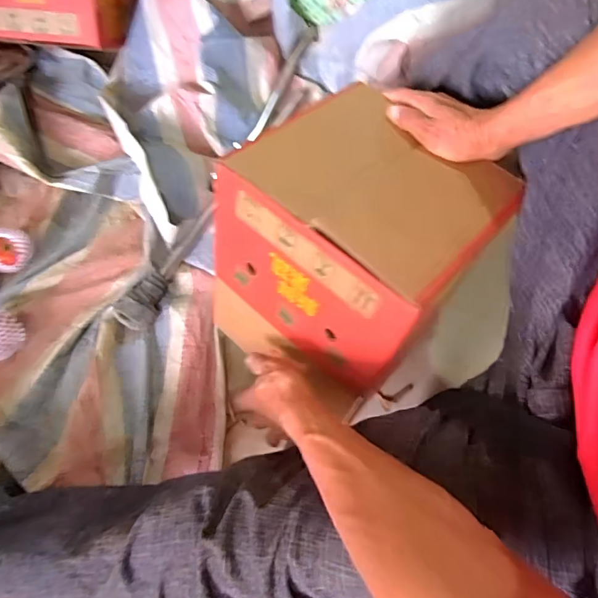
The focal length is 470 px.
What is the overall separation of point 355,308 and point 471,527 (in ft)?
0.70

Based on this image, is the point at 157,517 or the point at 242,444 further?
the point at 242,444

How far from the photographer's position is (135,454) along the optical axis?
65.8 cm

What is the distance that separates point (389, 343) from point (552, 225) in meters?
0.18

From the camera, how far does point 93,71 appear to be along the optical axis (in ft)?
3.08

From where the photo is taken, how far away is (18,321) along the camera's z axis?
0.71 m

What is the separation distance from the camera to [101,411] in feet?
2.20

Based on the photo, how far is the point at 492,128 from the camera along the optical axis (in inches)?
18.91

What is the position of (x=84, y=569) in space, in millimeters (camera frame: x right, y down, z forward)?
(-191, 240, 423)

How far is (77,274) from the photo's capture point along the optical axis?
760 mm

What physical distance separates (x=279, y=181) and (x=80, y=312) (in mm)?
457

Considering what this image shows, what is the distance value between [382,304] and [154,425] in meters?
0.42

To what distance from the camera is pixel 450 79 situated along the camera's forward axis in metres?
0.57

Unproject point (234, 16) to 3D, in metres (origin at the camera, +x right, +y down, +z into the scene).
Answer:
(-0.131, -0.570, 0.926)

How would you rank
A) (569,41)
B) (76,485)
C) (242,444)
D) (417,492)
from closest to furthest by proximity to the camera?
1. (417,492)
2. (569,41)
3. (76,485)
4. (242,444)

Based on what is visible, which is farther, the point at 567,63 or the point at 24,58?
the point at 24,58

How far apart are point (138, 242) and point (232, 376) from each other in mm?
296

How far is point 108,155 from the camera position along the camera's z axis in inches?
33.53

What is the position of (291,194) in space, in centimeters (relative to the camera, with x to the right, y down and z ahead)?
(-0.7, -10.0, 44.9)

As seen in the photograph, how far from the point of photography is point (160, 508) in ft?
1.40

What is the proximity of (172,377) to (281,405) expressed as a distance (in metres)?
0.31

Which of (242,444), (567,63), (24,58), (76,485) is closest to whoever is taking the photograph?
(567,63)

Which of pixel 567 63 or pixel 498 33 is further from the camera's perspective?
pixel 498 33
